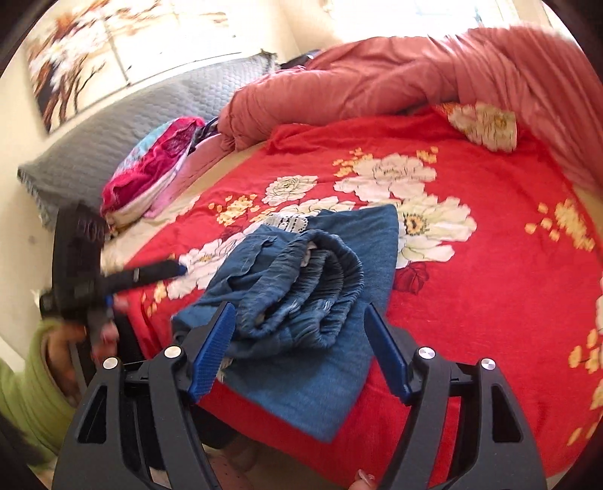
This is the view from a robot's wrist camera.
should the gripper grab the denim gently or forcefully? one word Gently
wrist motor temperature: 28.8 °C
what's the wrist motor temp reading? The wrist motor temperature is 28.8 °C.
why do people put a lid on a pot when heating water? A lid traps heat and steam, so the water boils faster.
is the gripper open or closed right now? The gripper is open.
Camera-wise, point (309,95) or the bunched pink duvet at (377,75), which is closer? the bunched pink duvet at (377,75)
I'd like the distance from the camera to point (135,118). 85.3 cm
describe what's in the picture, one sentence An open black gripper with blue pads faces a partly folded piece of denim clothing on a red floral bed cover, with a bunched pink cover behind and someone in a green sleeve holding a black device at left.
